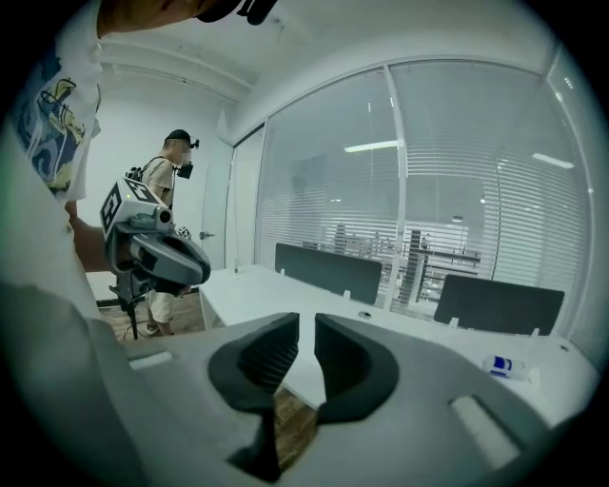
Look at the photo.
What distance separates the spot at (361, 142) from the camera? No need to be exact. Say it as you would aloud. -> Seventy-three centimetres
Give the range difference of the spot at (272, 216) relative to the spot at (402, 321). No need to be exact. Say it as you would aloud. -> Sixty-nine centimetres
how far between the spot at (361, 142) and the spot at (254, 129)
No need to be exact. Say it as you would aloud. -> One hundred forty-six centimetres
